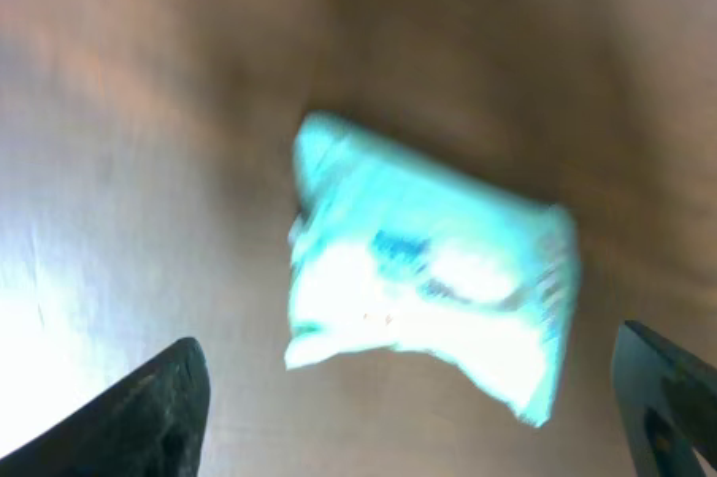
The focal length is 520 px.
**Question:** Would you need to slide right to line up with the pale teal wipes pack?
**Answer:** yes

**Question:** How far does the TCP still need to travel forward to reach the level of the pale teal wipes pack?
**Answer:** 7.3cm

